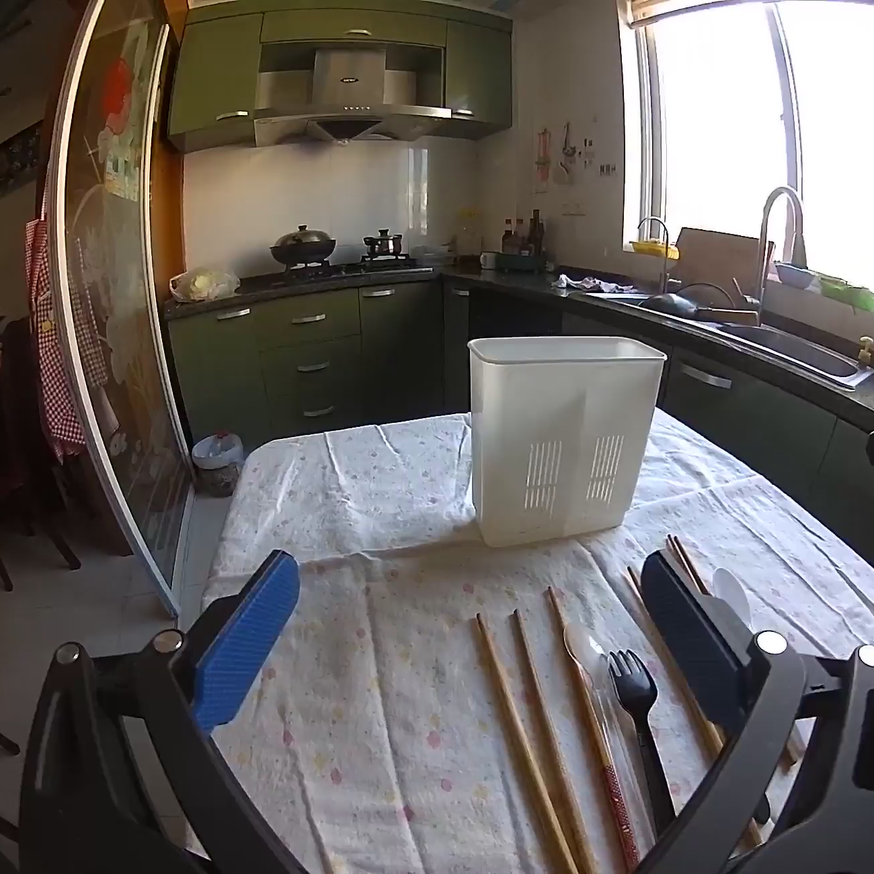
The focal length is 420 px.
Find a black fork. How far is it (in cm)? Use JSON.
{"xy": [633, 685], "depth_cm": 21.0}
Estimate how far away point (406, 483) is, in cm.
42.0
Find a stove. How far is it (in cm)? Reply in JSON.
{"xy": [338, 271], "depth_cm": 178.0}
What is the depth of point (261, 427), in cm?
175.6
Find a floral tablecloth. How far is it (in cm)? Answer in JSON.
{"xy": [372, 705], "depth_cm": 20.2}
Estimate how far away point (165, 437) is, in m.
1.292
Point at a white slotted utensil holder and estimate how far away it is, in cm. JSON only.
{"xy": [563, 436], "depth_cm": 29.1}
